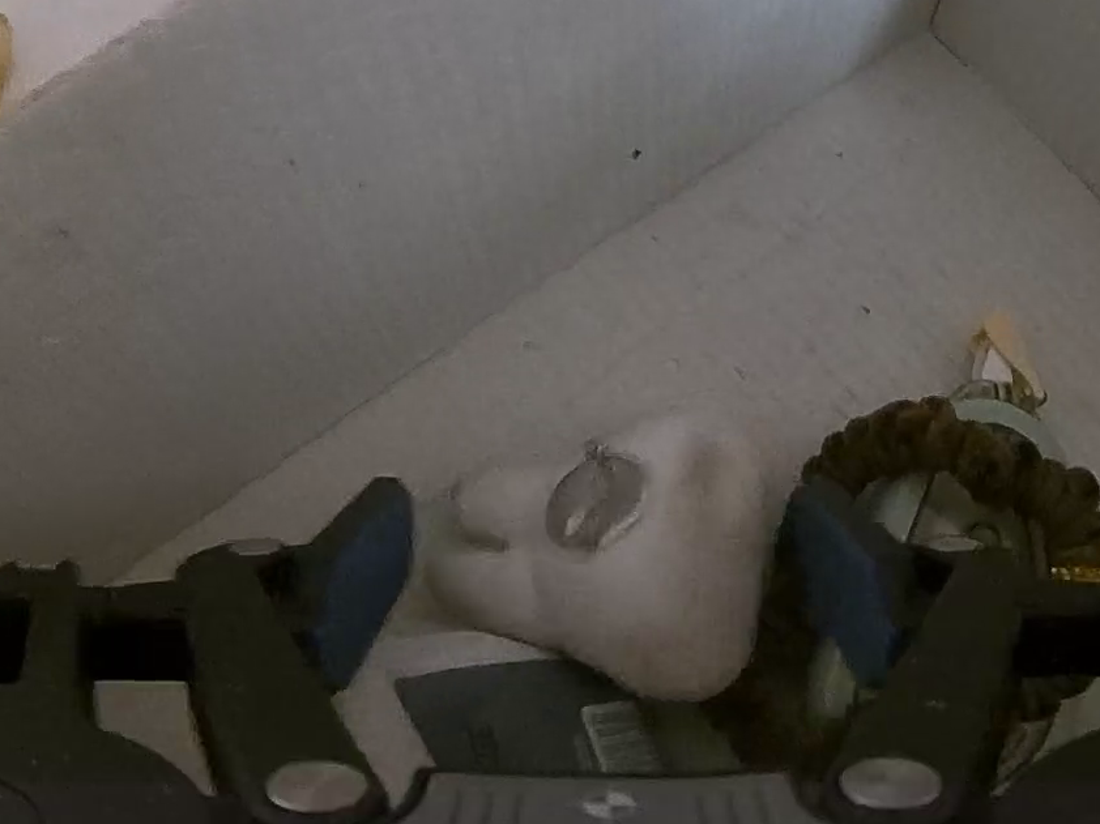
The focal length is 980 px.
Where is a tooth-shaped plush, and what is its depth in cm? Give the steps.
Pixel: (626, 558)
Edge pixels: (576, 658), (617, 436)
Span in the image = √((617 − 576)² + (658 − 436)²) = 226 px
Actual span ≈ 3.7 cm
Depth = focal length × actual span / span in the image = 980 × 3.7 / 226 = 16.0 cm
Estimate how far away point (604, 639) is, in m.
0.146
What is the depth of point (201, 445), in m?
0.160
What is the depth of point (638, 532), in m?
0.150
